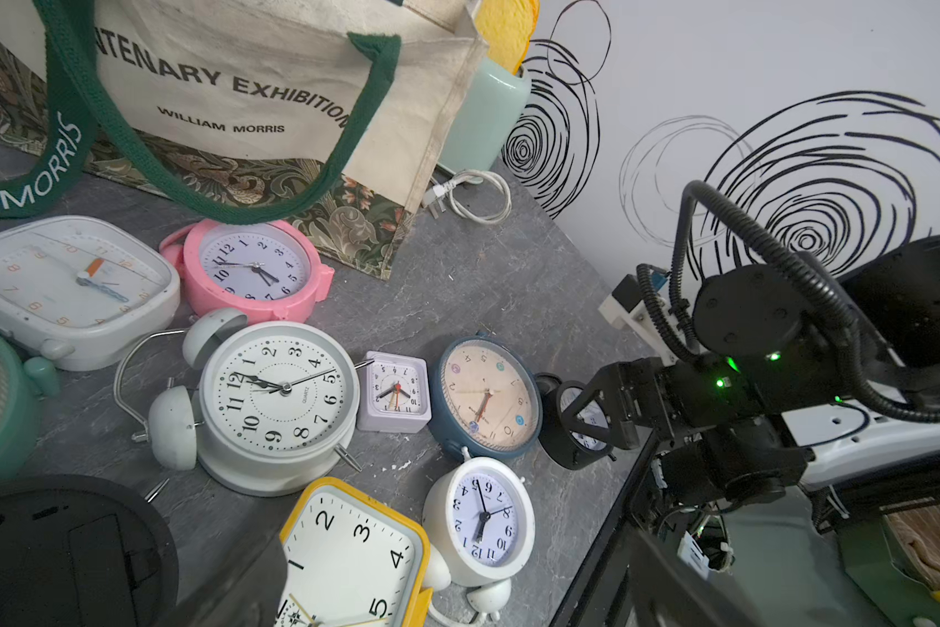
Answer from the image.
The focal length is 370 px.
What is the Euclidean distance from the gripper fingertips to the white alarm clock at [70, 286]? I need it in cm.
About 30.4 cm.
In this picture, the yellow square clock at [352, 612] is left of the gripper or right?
Left.
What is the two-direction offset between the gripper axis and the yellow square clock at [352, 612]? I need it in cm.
6.6 cm to the left, 16.1 cm down.
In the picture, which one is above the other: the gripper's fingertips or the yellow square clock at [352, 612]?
The gripper's fingertips.
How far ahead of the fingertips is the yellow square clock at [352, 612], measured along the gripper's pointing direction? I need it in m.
About 0.072 m.
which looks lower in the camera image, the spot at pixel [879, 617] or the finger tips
The spot at pixel [879, 617].
